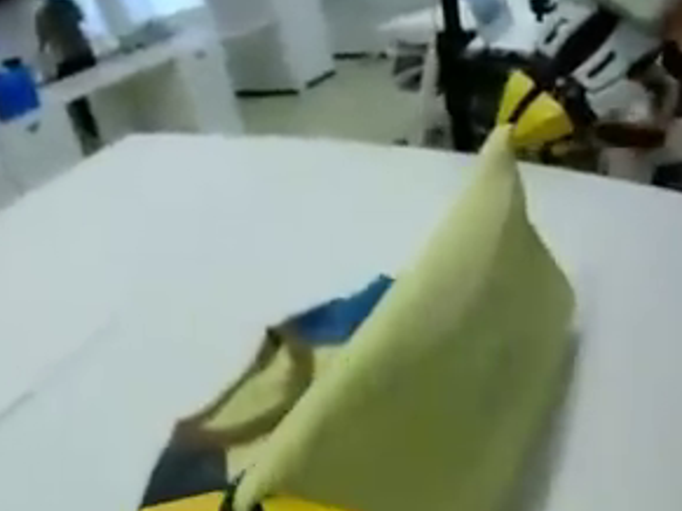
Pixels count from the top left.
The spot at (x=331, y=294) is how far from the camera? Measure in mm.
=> ~482 mm
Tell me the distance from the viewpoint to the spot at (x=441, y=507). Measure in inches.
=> ~8.0 in
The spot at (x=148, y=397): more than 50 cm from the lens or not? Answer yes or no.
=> no
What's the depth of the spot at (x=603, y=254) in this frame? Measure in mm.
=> ~478 mm
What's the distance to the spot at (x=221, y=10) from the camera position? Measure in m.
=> ~4.040 m
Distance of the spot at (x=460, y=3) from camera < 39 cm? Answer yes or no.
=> no
